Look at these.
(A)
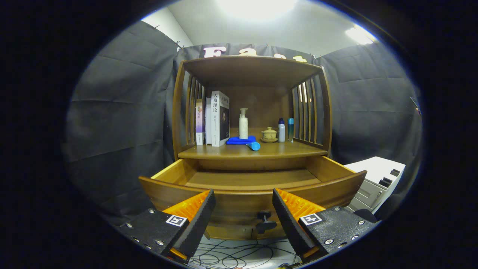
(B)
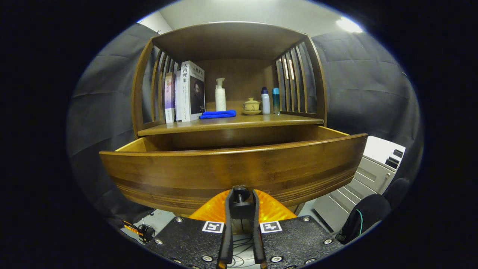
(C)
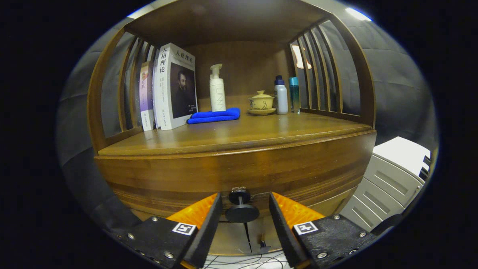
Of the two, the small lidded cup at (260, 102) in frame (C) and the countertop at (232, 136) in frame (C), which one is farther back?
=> the small lidded cup
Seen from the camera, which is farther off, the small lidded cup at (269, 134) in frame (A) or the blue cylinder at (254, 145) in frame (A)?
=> the small lidded cup
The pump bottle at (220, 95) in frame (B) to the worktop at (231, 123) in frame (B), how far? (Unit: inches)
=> around 10.6 in
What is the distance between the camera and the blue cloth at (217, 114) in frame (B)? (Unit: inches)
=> around 18.0 in
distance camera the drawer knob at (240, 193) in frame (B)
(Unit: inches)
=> around 5.2 in
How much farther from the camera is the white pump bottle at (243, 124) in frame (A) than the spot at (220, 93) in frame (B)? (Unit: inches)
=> 4.8 in
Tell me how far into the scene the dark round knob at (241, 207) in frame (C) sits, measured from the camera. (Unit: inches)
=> around 4.3 in
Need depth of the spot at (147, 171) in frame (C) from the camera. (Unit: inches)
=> around 5.2 in
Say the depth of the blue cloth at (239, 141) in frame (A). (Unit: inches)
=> around 22.3 in
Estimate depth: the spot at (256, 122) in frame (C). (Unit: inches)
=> around 10.6 in
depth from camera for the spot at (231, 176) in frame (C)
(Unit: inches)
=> around 5.5 in
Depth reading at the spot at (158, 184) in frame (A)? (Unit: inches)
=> around 6.9 in
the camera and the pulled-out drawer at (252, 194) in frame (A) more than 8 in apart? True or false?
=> false
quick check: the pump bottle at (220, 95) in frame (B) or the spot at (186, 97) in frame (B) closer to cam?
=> the spot at (186, 97) in frame (B)
